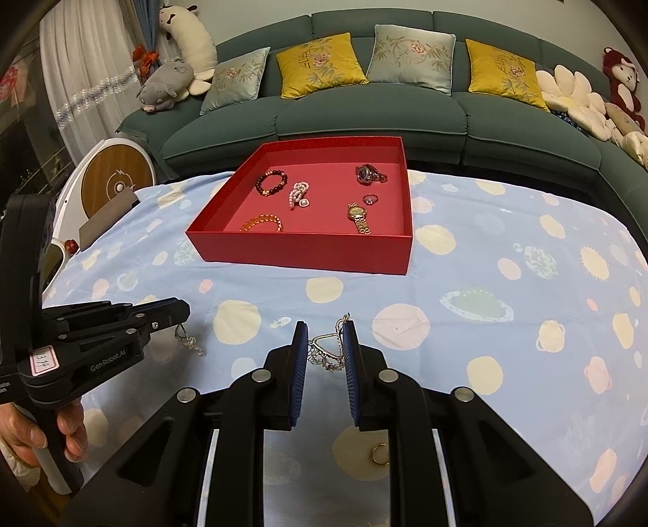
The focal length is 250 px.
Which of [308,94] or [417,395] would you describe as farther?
[308,94]

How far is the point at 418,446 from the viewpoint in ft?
0.15

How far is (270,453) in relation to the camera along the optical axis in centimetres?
13.9

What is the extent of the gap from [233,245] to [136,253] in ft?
0.72

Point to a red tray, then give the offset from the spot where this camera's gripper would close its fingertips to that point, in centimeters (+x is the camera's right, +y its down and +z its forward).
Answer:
(300, 251), offset (-2.4, -4.7, 10.5)

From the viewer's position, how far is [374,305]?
21.3 centimetres

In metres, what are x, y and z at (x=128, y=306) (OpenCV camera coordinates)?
(-0.154, 0.034, 0.150)

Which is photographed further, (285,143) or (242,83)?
(242,83)

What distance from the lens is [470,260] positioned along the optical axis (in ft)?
0.74

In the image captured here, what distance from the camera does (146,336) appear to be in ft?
0.43

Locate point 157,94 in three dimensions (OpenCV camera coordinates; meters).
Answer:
(-0.877, -0.885, 0.858)

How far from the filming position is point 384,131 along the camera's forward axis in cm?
74.4

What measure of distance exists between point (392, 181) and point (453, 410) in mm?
331

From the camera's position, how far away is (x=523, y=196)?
283mm

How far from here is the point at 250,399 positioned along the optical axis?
66 millimetres

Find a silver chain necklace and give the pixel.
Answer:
(326, 353)

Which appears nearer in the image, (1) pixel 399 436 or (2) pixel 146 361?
(1) pixel 399 436

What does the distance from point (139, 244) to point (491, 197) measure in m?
0.55

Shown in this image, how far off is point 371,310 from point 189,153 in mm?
1184
